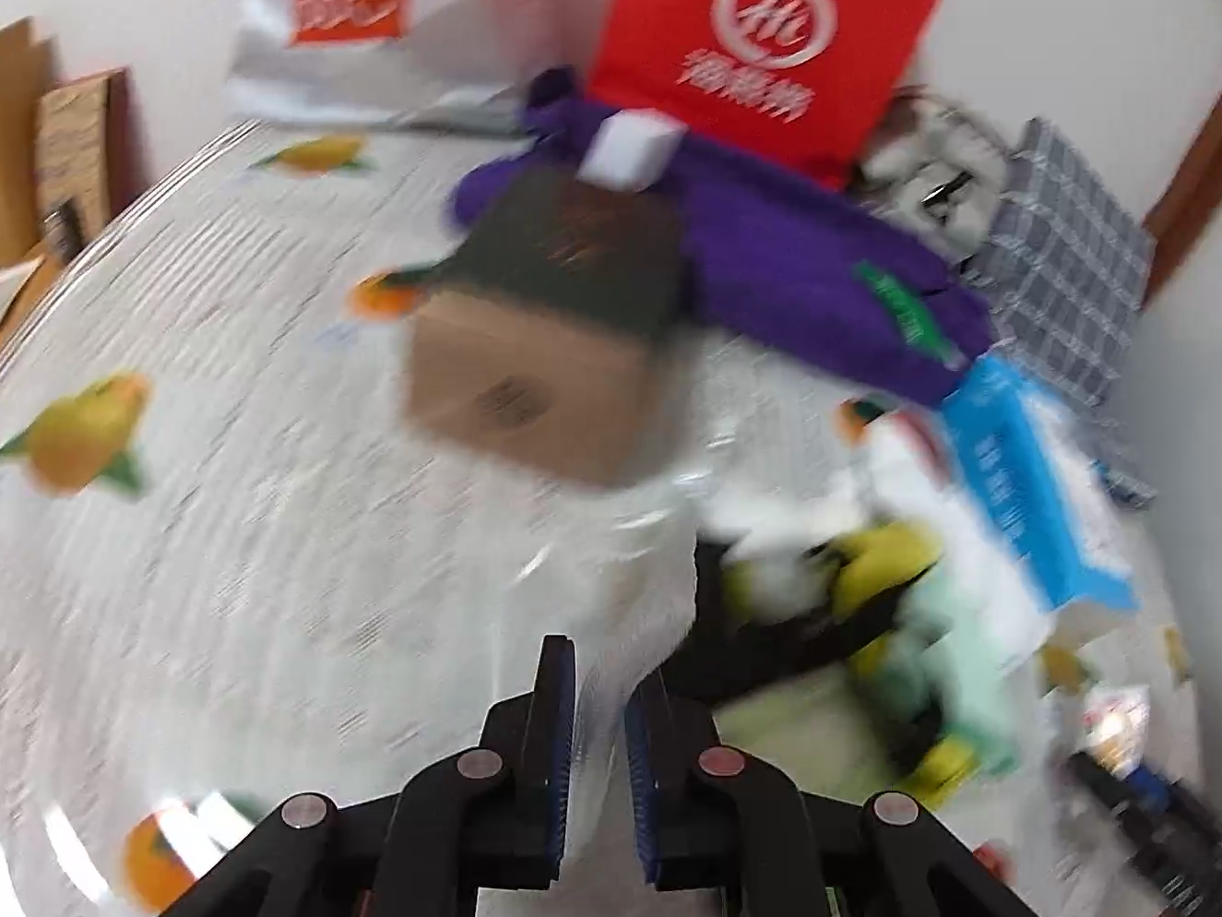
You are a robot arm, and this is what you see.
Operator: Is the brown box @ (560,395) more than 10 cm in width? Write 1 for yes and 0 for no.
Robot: 0
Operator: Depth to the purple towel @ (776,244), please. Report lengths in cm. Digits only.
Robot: 36
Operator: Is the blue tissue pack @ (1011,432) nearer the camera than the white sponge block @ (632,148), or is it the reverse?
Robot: blue tissue pack
